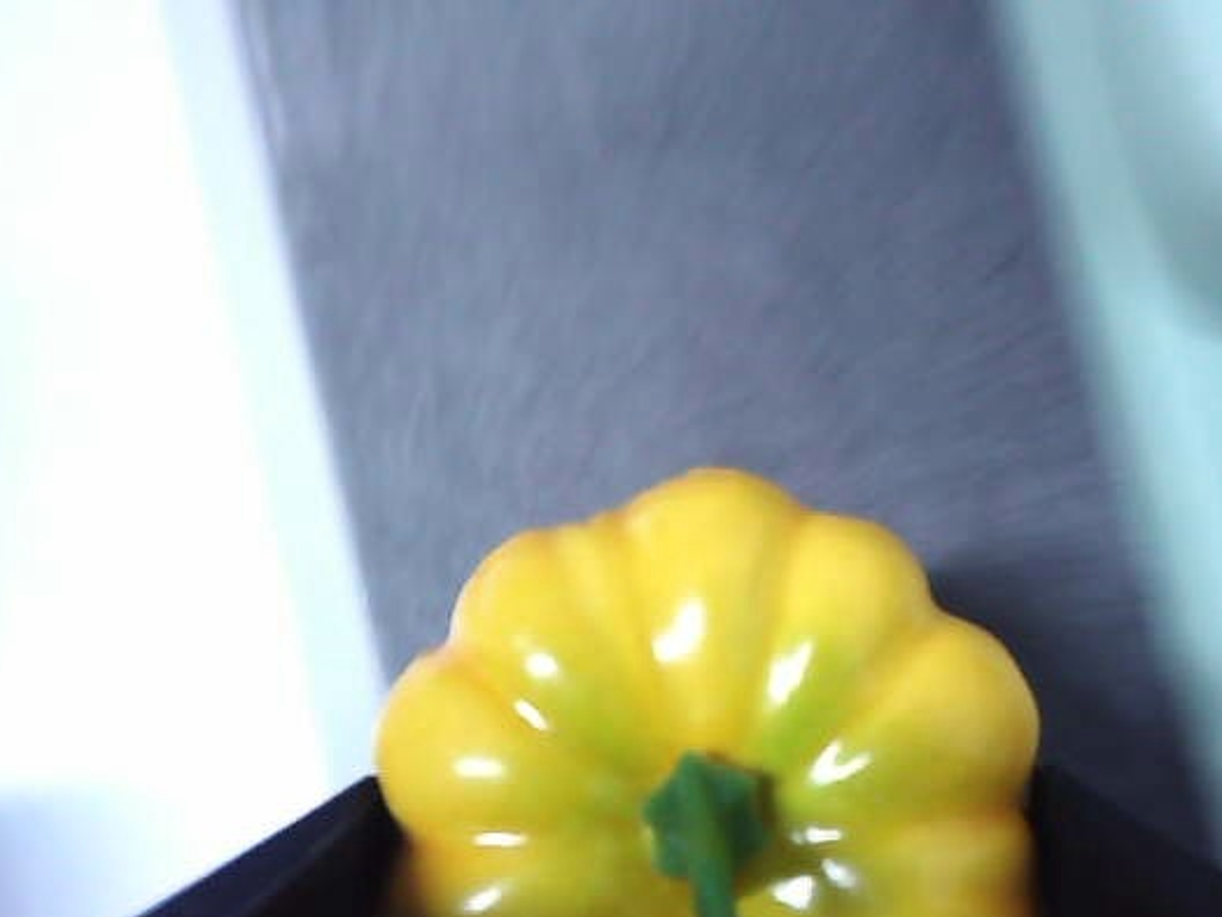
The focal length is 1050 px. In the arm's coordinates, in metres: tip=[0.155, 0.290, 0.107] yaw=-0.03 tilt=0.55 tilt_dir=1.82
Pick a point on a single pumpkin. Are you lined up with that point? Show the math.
Single pumpkin: at (712, 817)
Going straight down, the gripper lands at: (714, 809)
Error right in the image ≈ 0.003 m
Error up in the image ≈ 0.001 m
Image right, in the arm's axes = (cos(yaw), sin(yaw)) = (cos(-0.03), sin(-0.03)) = (1.000, -0.030)
Image up, in the arm's axes = (-sin(yaw), cos(yaw)) = (0.030, 1.000)
Move = error right × image right + error up × image up = 0.003 × (1.000, -0.030) + 0.001 × (0.030, 1.000) = (0.003, 0.001) m
New position = tip + move = (0.155, 0.290) + (0.003, 0.001) = (0.158, 0.291) m
Length of the move = √(0.003² + 0.001²) = 0.003 m
Lined up (within 0.02 m)? 0.003 < 0.02, so yes
